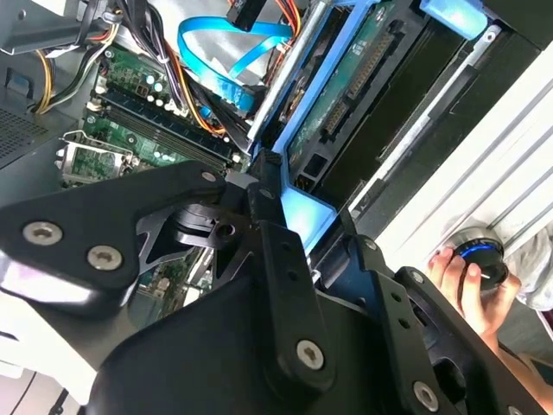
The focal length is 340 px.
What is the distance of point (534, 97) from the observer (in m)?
0.345

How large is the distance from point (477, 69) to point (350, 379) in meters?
0.171

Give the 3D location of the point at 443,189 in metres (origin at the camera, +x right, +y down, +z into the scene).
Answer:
(0.199, -0.019, 0.403)

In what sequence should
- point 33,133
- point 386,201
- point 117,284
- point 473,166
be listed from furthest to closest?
point 473,166 > point 33,133 > point 386,201 > point 117,284

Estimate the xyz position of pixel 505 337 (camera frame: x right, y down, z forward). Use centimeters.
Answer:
(120.8, 69.1, 177.8)

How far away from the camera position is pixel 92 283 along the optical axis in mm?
60

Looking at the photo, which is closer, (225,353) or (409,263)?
(225,353)

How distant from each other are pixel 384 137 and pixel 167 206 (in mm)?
89

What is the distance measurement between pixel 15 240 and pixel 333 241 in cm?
9.7

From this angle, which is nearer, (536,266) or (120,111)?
(120,111)

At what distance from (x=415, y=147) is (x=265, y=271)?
5.91 inches

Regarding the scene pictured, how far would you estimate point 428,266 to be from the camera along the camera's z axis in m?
0.462

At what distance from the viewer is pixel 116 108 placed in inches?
13.03

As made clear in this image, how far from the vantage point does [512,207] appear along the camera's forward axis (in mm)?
414

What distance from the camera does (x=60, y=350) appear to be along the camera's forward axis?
60 mm

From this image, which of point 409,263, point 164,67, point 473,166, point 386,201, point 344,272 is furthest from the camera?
point 409,263

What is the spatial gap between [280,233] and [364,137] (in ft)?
0.210

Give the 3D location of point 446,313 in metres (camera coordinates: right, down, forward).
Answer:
(0.052, 0.032, 0.103)

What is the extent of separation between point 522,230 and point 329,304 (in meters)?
0.457

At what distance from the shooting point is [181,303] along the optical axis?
44.6cm

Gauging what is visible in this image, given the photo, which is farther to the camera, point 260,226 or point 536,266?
point 536,266

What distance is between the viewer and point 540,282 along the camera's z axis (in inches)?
27.59

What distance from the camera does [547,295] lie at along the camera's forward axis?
696 millimetres
